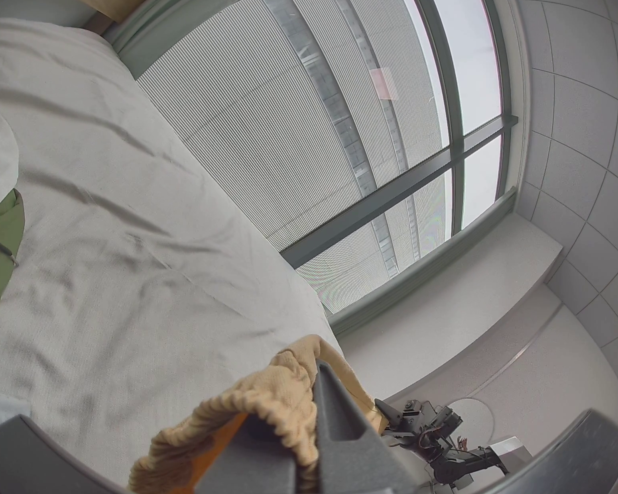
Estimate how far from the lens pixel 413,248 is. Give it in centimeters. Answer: 181.7 centimeters
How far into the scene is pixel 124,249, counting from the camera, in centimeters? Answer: 24.0 centimeters
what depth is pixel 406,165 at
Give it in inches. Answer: 55.0 inches
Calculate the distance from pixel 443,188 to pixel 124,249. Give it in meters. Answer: 2.036 meters
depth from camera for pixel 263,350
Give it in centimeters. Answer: 44.3 centimeters
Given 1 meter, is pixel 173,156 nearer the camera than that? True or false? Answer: true
